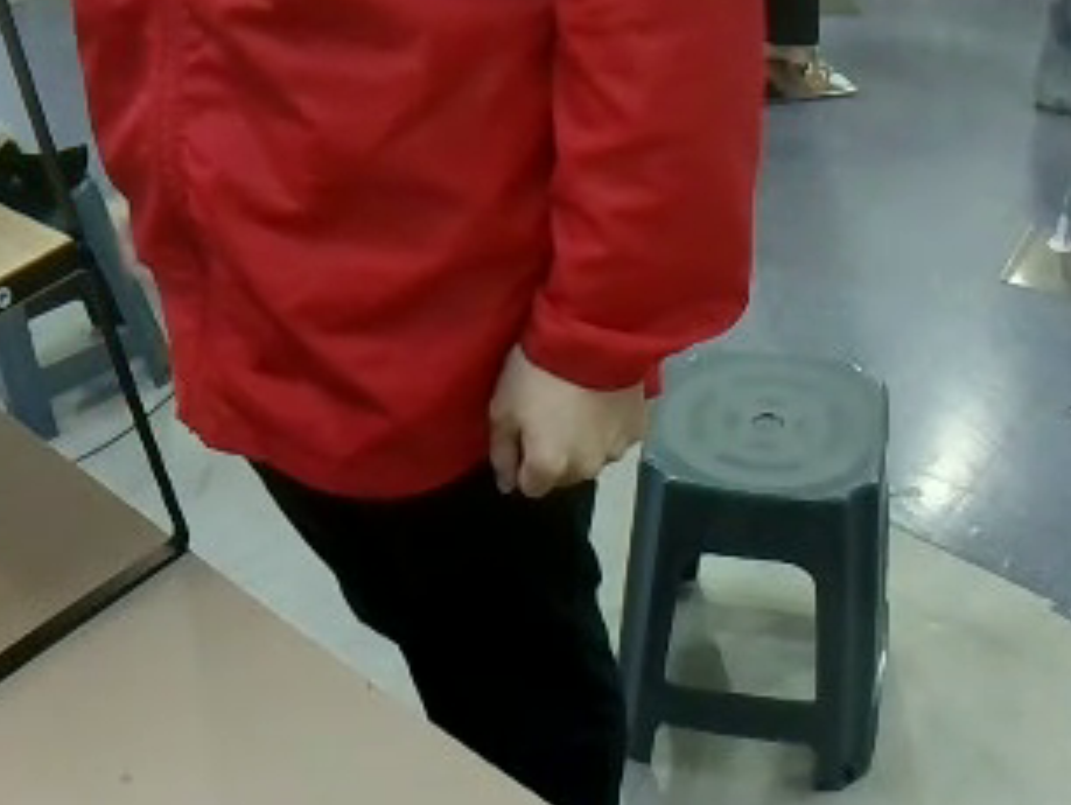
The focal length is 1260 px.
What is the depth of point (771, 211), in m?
2.537
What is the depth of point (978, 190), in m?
2.516
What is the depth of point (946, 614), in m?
1.558
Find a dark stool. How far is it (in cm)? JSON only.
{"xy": [768, 449], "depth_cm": 128.5}
